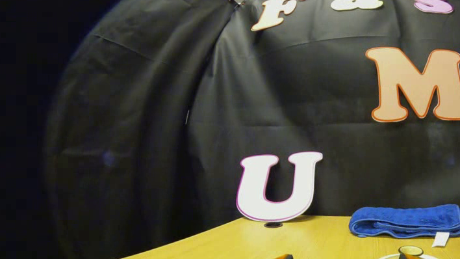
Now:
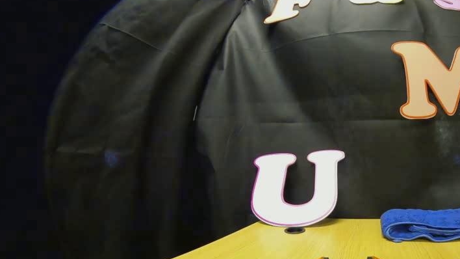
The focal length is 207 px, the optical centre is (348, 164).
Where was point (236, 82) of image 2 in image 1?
[224, 88]
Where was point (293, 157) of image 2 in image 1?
[275, 158]
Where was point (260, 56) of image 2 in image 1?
[247, 62]
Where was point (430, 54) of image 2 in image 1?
[403, 58]
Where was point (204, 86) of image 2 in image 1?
[195, 93]
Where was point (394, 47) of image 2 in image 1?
[368, 53]
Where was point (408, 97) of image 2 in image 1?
[380, 101]
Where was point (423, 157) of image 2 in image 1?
[395, 158]
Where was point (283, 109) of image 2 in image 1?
[267, 113]
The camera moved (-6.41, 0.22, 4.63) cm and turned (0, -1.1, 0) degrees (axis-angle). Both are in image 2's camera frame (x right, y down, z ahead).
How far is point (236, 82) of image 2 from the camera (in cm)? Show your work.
Same point in image 1: (224, 88)
Lens distortion: too large to triangulate
Depth by eye ≈ 62.0 cm
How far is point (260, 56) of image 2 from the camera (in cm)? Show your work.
Same point in image 1: (247, 62)
Lens distortion: too large to triangulate
Depth by eye ≈ 66.3 cm
